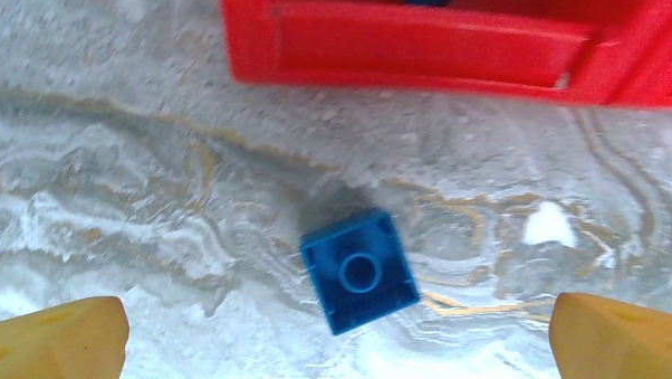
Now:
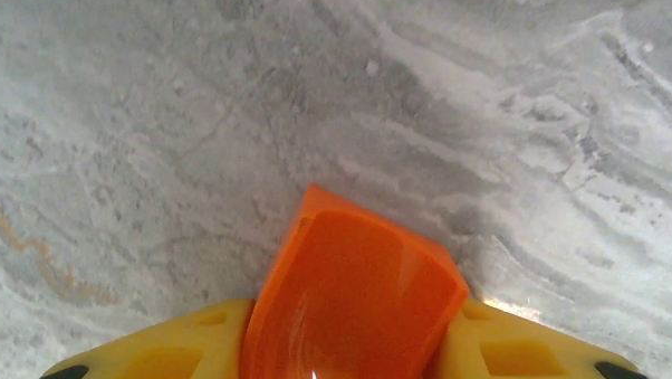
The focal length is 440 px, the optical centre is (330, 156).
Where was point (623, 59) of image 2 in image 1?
[507, 363]
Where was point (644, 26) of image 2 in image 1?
[513, 346]
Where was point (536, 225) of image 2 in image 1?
out of view
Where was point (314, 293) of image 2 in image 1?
out of view
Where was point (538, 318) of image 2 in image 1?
out of view
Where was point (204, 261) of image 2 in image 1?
out of view
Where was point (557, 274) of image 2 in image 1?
out of view
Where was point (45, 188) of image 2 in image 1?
out of view
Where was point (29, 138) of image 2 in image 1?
out of view
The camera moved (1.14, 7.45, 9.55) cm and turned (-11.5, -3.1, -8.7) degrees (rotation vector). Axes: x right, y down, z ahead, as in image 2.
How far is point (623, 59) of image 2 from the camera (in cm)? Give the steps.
Match in image 1: (507, 363)
Lens distortion: small
Without the rotation = (507, 363) rotated by (11.5, 3.1, 8.7) degrees = (495, 291)
Shift in y = 291 - 59 = 232 px
Pixels from centre = 291 - 156 = 135 px
Depth = (focal length × move down - pixels from centre × move ahead) / shift = (440 × 7.45 - 135 × 9.55) / 232 = (3278 - 1289.25) / 232 = 1988.75 / 232 = 8.6 cm
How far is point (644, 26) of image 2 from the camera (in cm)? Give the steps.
Match in image 1: (513, 346)
Lens distortion: small
Without the rotation = (513, 346) rotated by (11.5, 3.1, 8.7) degrees = (505, 277)
Shift in y = 277 - 26 = 251 px
Pixels from centre = 277 - 156 = 121 px
Depth = (focal length × move down - pixels from centre × move ahead) / shift = (440 × 7.45 - 121 × 9.55) / 251 = (3278 - 1155.55) / 251 = 2122.45 / 251 = 8.5 cm
